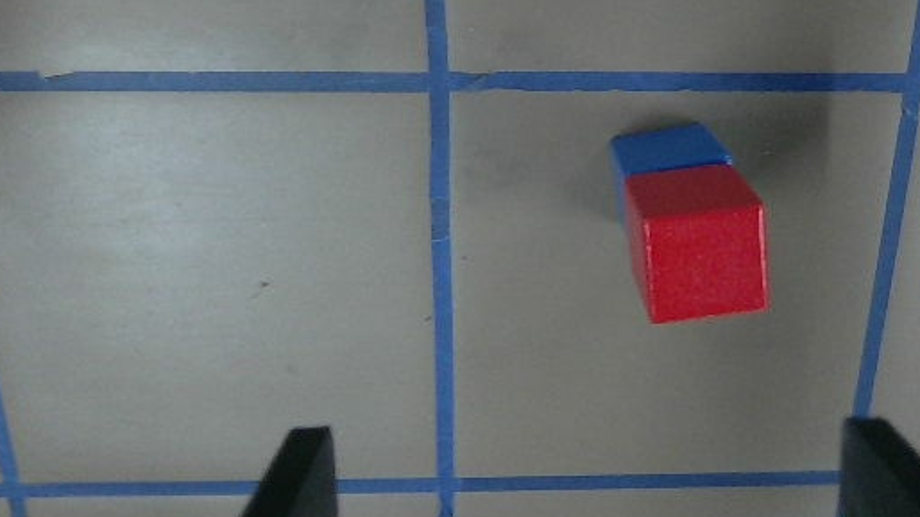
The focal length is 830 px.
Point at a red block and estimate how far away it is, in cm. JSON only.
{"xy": [693, 220], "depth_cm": 32.9}
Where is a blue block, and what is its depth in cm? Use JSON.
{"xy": [686, 145], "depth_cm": 39.0}
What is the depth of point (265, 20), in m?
0.392
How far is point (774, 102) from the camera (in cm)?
41.5
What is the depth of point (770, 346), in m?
0.458
